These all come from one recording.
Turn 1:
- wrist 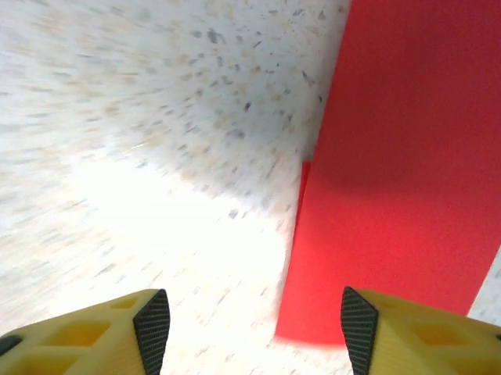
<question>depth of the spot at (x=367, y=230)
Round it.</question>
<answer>Approx. 14 centimeters.</answer>
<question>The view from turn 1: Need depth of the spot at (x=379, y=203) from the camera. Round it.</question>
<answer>Approx. 13 centimeters.</answer>
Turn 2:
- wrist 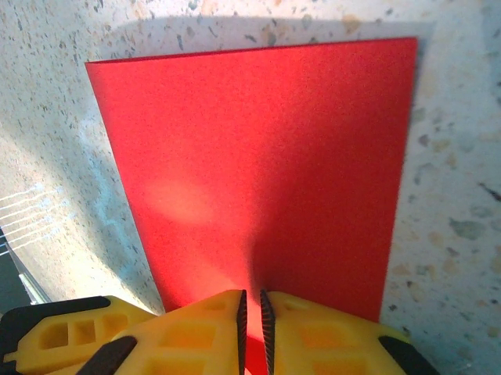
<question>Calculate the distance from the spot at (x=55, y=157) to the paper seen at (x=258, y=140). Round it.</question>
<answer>Approx. 16 centimeters.</answer>
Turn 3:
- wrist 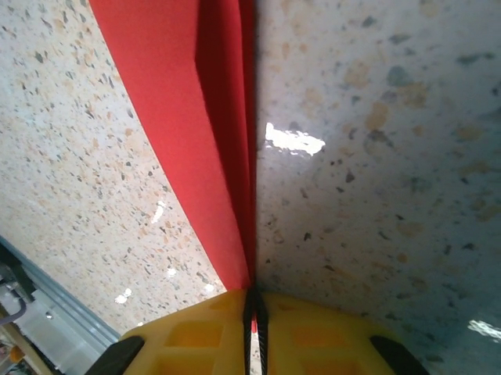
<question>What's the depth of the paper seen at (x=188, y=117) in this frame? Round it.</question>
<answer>Approx. 7 centimeters.</answer>
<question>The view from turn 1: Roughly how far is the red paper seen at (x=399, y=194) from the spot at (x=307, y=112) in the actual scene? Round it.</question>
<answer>Approx. 5 centimeters.</answer>
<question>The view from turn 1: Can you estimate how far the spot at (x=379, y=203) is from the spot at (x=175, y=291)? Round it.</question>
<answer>Approx. 11 centimeters.</answer>
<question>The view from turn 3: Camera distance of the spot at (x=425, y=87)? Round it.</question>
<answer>Approx. 4 centimeters.</answer>
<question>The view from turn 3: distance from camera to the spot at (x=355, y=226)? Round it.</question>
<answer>Approx. 6 centimeters.</answer>
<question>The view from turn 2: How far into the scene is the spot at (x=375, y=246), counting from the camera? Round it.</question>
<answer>Approx. 6 centimeters.</answer>
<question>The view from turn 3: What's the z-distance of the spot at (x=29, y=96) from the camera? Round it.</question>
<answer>Approx. 11 centimeters.</answer>
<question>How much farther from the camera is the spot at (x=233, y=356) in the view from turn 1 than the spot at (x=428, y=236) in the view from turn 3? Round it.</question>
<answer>12 centimeters.</answer>
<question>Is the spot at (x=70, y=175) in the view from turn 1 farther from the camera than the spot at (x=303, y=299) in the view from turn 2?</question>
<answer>Yep.</answer>
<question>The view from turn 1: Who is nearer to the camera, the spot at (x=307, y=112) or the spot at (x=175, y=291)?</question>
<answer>The spot at (x=307, y=112).</answer>
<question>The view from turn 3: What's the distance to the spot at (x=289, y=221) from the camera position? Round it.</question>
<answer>Approx. 7 centimeters.</answer>
